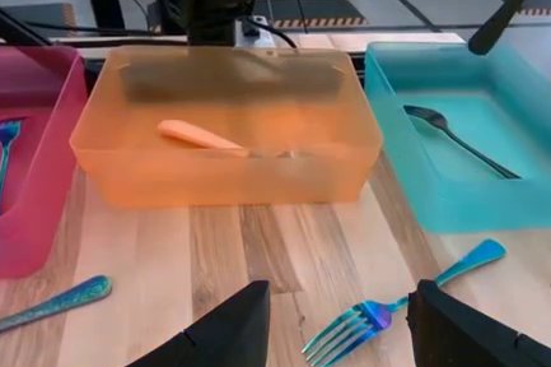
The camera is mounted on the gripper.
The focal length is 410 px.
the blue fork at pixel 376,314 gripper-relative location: 4.2 cm right / 10.0 cm down / 15.1 cm forward
